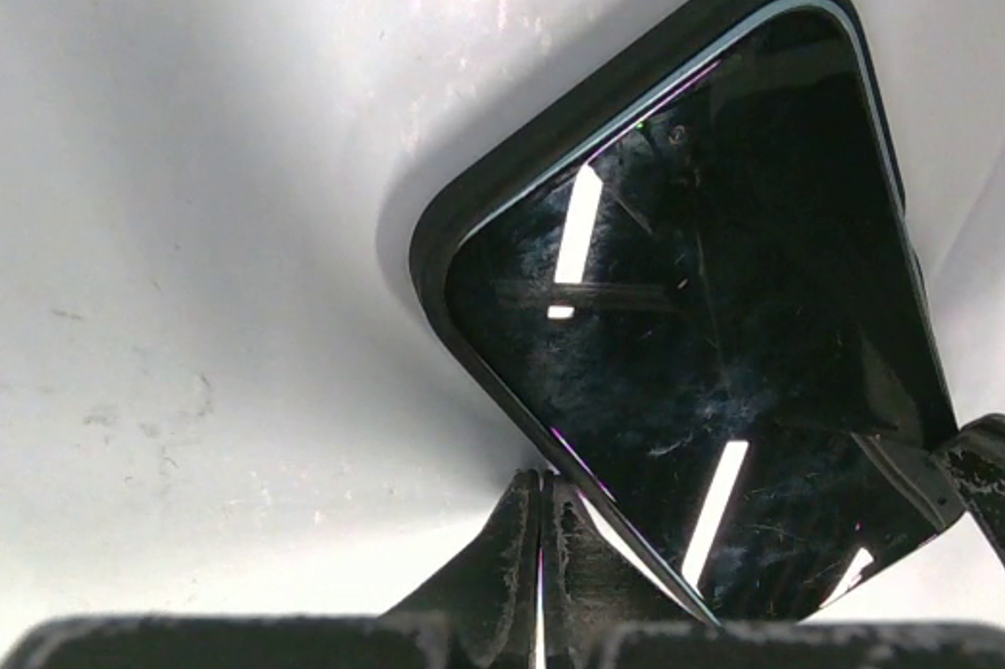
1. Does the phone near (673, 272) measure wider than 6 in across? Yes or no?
No.
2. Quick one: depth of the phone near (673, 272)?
Roughly 4.6 in.
